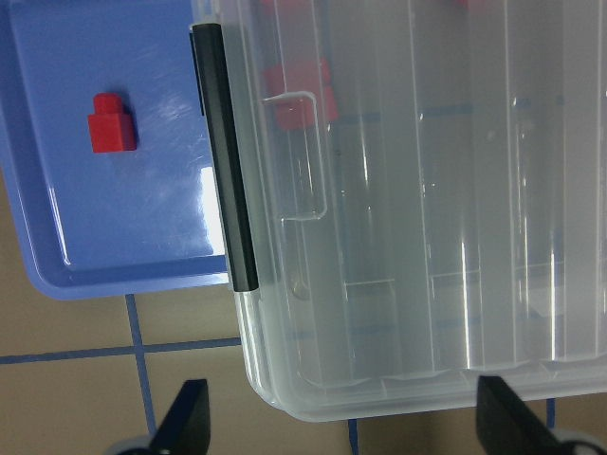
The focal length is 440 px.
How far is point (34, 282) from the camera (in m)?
0.455
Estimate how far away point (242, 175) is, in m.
0.291
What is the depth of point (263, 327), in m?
0.317
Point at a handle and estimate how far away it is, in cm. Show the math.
Pixel: (225, 162)
Endpoints: (204, 24), (243, 291)
Apparent span = √((243 − 204)² + (291 − 24)²) = 270 px
True span ≈ 17.4 cm
Depth = focal length × true span ÷ apparent span = 440 × 17.4 ÷ 270 = 28.4 cm
